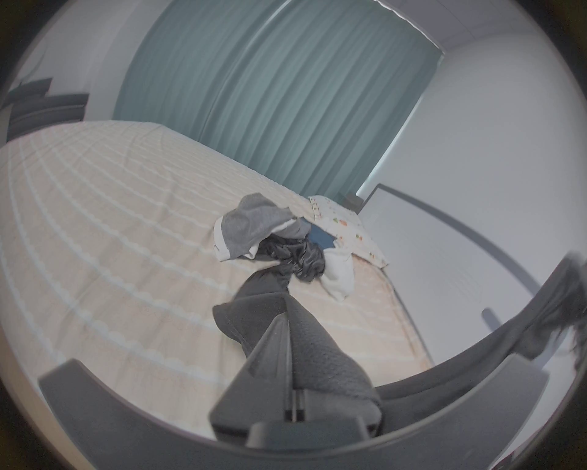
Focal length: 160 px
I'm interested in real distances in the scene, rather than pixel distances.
The segment joining the spot at pixel (201,316) and the spot at pixel (240,94) has a length of 176.3 cm.
In the comparison between the spot at pixel (360,209) and the spot at pixel (374,233), the closer to the camera is the spot at pixel (374,233).
Comparing how far the spot at pixel (286,156) and the spot at pixel (177,178) are from the camera, the farther is the spot at pixel (286,156).
The spot at pixel (357,222) has a depth from the camera of 110.5 cm.
The distance from the camera to the spot at pixel (240,94) comes out to 114.7 cm.
From the viewpoint of this photo, the spot at pixel (201,316) is 21.4 cm away.
The Euclidean distance from the spot at pixel (374,233) to the spot at pixel (177,178) measures 112.3 cm.
